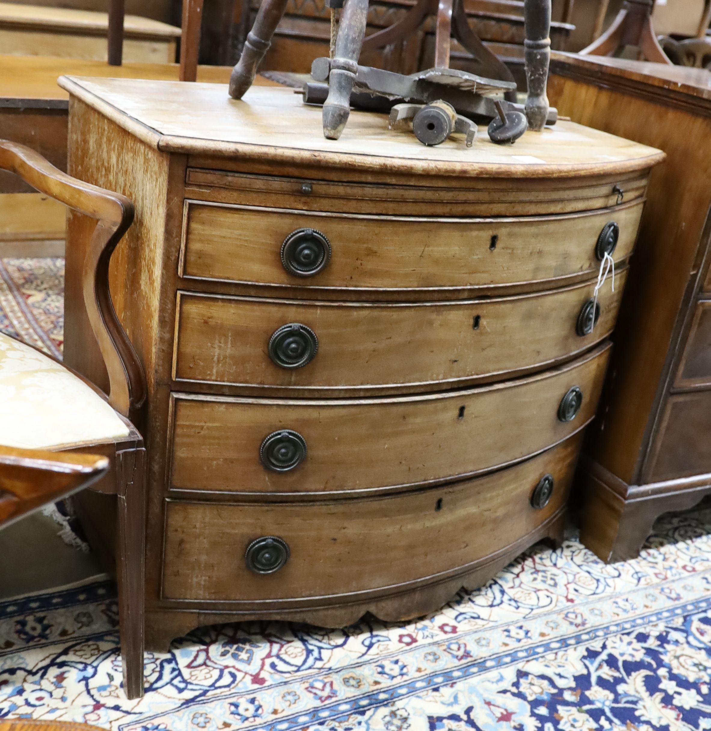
<question>Next: overall length of the drawer front at (x=399, y=248).</question>
<answer>It comes to about 2.4ft.</answer>
<question>width of the bow front chest of drawers at (x=346, y=346)?</question>
<answer>Roughly 3.4ft.</answer>
<question>Along whichever side is longest, how long is the second drawer at (x=385, y=340)?</question>
<answer>Roughly 2.4ft.</answer>
<question>hey which is further back, the string tie on tag at (x=603, y=277) or the drawer front at (x=399, y=248)</question>
<answer>The string tie on tag sits farther back.</answer>
